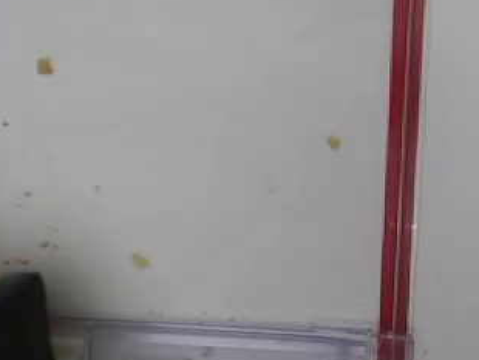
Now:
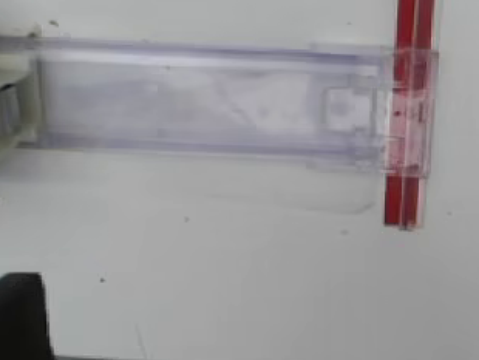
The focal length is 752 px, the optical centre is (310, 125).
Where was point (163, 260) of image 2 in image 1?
out of view
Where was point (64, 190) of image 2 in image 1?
out of view
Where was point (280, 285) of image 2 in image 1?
out of view
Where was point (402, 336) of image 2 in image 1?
out of view
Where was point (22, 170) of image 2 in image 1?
out of view
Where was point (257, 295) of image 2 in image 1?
out of view
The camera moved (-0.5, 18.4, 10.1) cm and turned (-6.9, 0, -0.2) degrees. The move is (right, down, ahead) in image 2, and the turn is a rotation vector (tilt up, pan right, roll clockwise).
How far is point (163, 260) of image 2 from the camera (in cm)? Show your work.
Match in image 1: out of view, so can't triangulate
Depth by eye ≈ 24.4 cm
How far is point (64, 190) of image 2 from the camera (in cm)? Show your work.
Match in image 1: out of view, so can't triangulate
Depth by eye ≈ 23.9 cm
